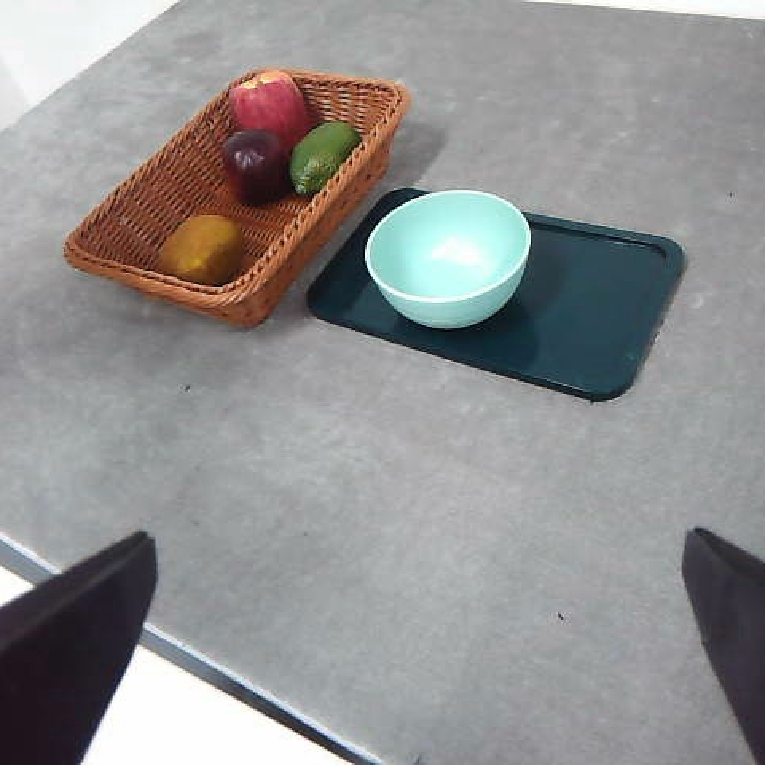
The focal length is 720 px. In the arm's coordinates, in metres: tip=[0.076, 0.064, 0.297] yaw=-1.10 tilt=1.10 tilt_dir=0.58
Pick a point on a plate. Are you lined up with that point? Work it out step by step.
Plate: pixel (598, 305)
Where the gripper would land if lowered straight down: below the image
Gap right in the image ~ 0.079 m
Gap up in the image ~ 0.338 m
Image right, in the arm's axes = (cos(yaw), sin(yaw)) = (cos(-1.10), sin(-1.10)) = (0.454, -0.891)
Image up, in the arm's axes = (-sin(yaw), cos(yaw)) = (0.891, 0.454)
Move = gap right * image right + gap up * image up = 0.079 * (0.454, -0.891) + 0.338 * (0.891, 0.454) = (0.337, 0.083) m
New position = tip + move = (0.076, 0.064) + (0.337, 0.083) = (0.413, 0.147) m
Length of the move = sqrt(0.337**2 + 0.083**2) = 0.347 m
Lined up (within 0.02 m)? 0.347 >= 0.02, so no
